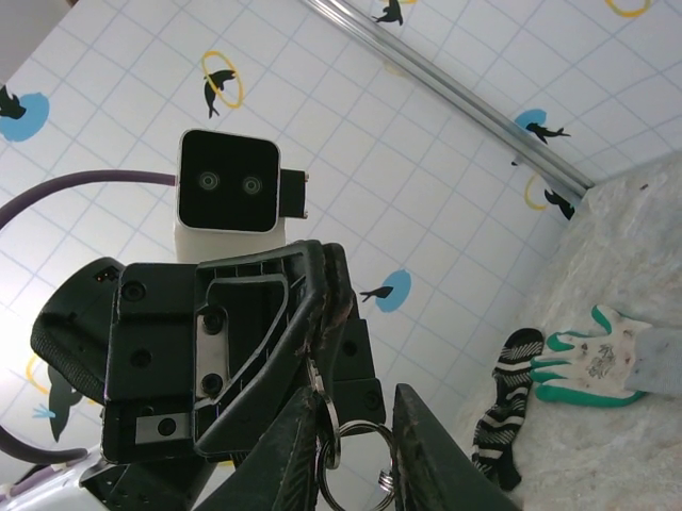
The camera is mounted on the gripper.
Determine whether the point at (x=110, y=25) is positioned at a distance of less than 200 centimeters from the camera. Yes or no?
Yes.
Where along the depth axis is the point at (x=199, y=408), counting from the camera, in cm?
Estimated at 13.2 centimeters.
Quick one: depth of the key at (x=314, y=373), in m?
I'd say 0.109 meters.
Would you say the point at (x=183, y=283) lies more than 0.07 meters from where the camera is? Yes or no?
Yes.
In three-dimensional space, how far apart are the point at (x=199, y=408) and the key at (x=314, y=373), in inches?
Roughly 1.9 inches in a straight line.
